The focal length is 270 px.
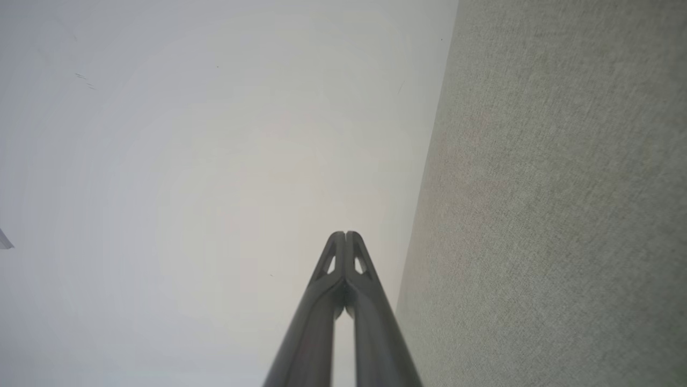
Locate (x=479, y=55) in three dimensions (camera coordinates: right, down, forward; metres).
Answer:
(0.125, -0.126, 0.235)

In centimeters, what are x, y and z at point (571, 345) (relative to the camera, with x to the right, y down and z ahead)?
(12.6, 8.2, 13.9)

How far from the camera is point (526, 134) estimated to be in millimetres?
173

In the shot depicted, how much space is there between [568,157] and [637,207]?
0.042 metres

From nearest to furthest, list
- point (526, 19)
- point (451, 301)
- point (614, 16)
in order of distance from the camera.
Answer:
point (614, 16) < point (526, 19) < point (451, 301)

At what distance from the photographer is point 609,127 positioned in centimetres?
12.1

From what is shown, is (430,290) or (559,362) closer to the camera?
(559,362)

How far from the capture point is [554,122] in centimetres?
15.1

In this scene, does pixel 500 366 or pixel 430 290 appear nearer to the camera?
pixel 500 366

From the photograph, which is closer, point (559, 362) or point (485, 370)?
point (559, 362)

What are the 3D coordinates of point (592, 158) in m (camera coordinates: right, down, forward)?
(0.126, -0.018, 0.129)

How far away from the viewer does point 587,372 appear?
0.425 feet

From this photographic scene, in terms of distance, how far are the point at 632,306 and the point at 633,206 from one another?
0.144 feet

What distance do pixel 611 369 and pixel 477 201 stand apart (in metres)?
0.136

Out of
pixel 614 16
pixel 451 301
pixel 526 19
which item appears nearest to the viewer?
pixel 614 16

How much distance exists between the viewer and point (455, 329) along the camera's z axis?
0.878 ft

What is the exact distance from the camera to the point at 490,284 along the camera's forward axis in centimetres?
21.1

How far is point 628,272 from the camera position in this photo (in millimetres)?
112

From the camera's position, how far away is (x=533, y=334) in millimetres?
165

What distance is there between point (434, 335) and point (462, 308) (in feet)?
0.318

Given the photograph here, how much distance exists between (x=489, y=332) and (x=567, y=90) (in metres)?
0.182

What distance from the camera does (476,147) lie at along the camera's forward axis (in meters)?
0.235

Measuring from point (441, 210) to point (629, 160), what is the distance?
0.203m
